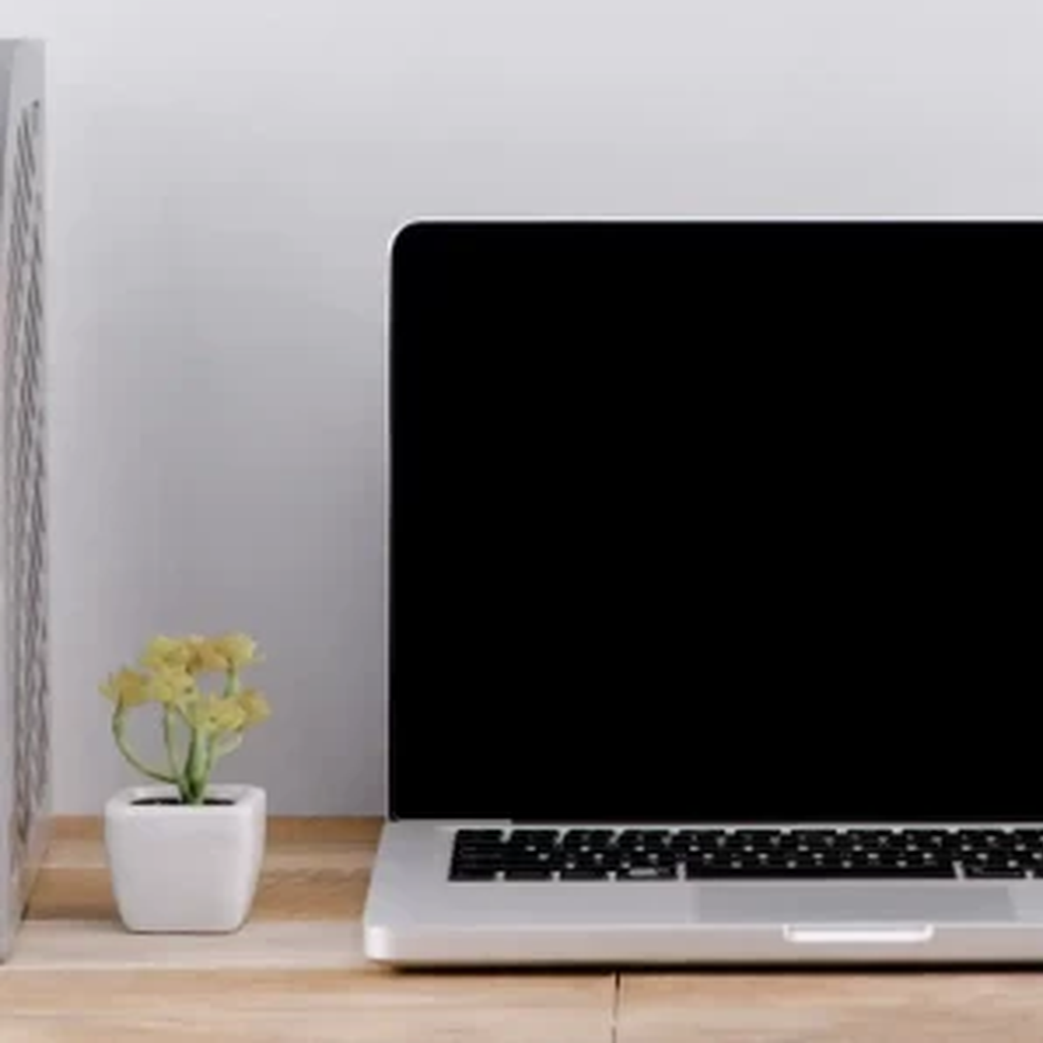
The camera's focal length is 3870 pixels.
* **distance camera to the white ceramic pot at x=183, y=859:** 1.30 m
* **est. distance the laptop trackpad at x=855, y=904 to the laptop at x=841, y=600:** 0.14 m
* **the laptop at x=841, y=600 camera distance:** 1.39 m
